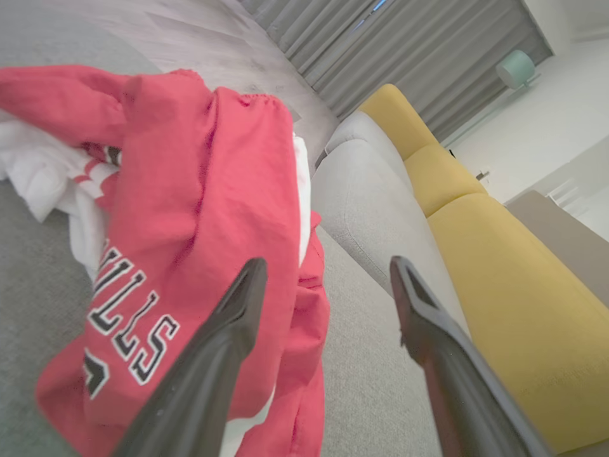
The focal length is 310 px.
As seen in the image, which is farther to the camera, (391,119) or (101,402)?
(391,119)

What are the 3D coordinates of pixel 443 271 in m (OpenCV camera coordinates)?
(0.454, 0.141, 0.981)

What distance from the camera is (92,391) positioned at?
0.110m

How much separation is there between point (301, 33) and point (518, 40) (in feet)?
7.074

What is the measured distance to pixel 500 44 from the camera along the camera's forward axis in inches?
116.29

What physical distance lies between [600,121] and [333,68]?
240.8 centimetres

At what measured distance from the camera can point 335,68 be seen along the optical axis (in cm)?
329.8

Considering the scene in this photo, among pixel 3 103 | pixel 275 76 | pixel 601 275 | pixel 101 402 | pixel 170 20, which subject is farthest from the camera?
pixel 275 76

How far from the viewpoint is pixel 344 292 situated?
1.132 ft

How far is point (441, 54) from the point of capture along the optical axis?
3.078 m

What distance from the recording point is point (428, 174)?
6.727 ft

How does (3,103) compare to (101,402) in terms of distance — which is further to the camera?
(3,103)

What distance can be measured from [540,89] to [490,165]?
1025 mm

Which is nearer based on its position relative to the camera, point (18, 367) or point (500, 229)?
point (18, 367)

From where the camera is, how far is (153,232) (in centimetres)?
12.1

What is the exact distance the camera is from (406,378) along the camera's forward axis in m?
0.325

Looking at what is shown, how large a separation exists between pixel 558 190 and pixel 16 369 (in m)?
2.105

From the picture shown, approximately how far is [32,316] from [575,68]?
11.281 ft

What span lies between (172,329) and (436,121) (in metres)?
3.740

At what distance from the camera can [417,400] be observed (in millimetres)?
310

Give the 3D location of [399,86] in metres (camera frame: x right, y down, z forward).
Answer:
(1.002, -1.493, 3.260)

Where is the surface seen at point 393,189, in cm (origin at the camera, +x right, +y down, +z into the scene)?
(32.4, -14.1, 111.5)

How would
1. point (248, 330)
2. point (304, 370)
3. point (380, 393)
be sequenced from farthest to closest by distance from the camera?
point (380, 393), point (304, 370), point (248, 330)
